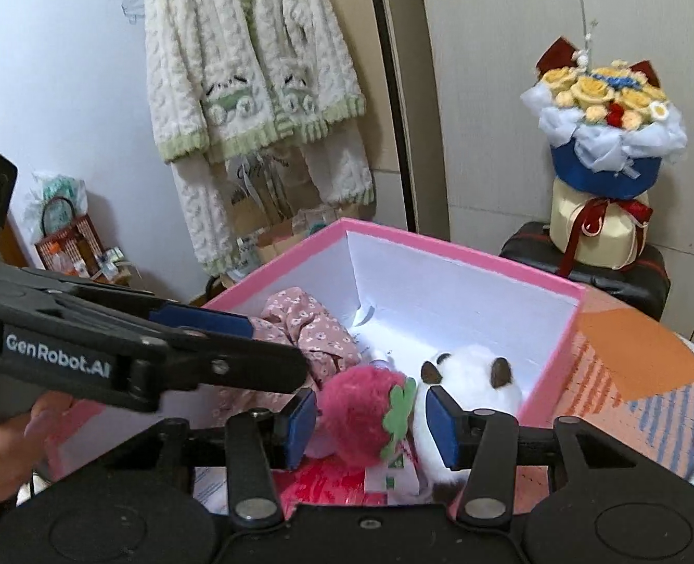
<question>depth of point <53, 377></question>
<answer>About 0.079 metres from the camera.</answer>
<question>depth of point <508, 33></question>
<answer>About 0.633 metres from the camera.</answer>
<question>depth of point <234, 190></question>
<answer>About 1.386 metres from the camera.</answer>
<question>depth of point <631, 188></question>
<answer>About 0.468 metres from the camera.</answer>
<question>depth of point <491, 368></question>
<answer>About 0.207 metres from the camera.</answer>
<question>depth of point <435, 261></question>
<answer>About 0.273 metres from the camera.</answer>
